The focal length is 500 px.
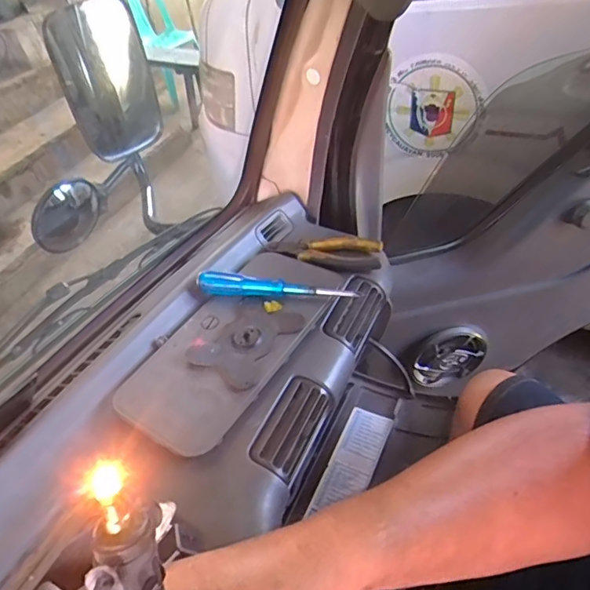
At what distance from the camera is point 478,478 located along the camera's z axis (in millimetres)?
316

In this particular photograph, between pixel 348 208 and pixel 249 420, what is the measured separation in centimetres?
43.5

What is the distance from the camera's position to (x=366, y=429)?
2.611 ft

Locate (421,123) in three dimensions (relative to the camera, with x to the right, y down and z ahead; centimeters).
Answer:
(39.3, -53.1, 155.3)

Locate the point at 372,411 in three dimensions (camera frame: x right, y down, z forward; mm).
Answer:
(126, 190, 817)

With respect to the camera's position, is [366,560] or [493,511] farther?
[493,511]

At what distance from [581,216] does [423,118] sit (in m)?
0.798

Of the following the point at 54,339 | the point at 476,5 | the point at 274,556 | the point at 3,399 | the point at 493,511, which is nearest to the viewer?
the point at 274,556

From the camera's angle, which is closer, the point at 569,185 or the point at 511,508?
the point at 511,508

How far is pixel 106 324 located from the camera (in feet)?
2.122

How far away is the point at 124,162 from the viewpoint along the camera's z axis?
1020mm

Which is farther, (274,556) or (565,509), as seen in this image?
(565,509)

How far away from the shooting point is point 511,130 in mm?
1505

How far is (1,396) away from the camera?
0.553m

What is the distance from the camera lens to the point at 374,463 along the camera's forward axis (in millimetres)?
747

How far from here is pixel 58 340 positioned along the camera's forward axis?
23.98 inches

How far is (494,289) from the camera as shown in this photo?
97.2 cm

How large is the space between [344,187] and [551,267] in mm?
446

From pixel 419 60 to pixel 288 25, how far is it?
92.1 centimetres

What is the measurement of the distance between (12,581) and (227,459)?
206 mm

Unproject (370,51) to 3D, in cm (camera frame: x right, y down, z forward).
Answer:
(9.7, -31.1, 64.0)

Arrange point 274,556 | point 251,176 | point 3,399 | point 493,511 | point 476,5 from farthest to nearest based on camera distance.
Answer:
point 476,5 → point 251,176 → point 3,399 → point 493,511 → point 274,556

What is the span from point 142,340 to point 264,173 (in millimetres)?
346
